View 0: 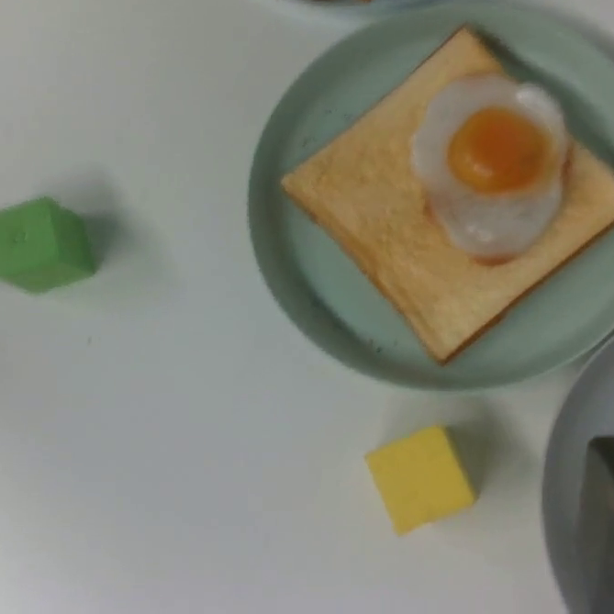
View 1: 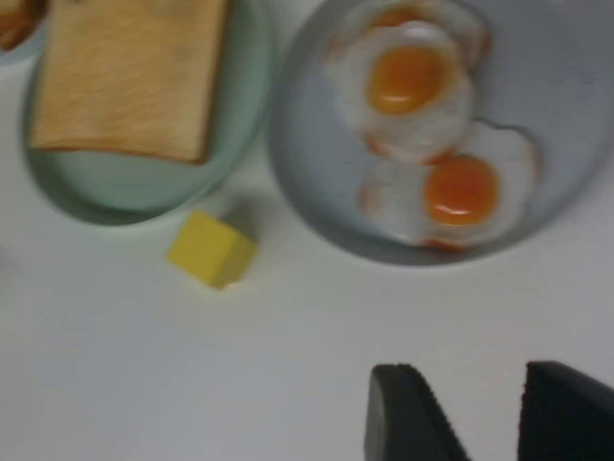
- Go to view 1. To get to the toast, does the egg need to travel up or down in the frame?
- up
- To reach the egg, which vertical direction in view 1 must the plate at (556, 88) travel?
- down
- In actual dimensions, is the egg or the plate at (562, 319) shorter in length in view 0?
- the egg
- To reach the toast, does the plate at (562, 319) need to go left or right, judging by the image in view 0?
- left
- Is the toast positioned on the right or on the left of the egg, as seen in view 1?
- left
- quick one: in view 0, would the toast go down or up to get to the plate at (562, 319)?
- down
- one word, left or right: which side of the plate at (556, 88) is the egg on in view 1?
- left
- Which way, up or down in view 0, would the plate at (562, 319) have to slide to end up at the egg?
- up
